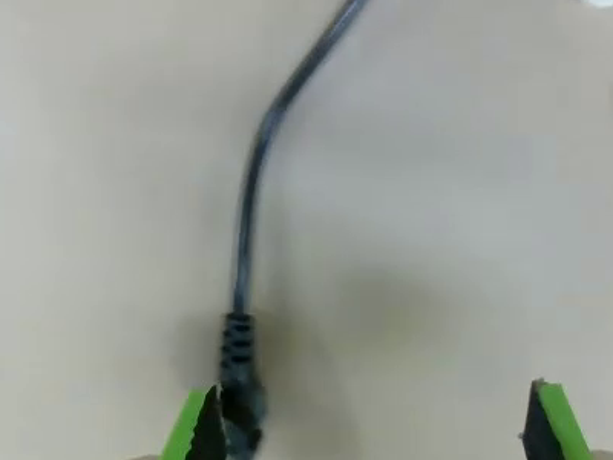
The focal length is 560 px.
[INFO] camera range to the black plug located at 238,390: 23.3 centimetres
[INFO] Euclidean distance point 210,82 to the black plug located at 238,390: 13.6 centimetres
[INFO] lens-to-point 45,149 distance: 25.1 centimetres
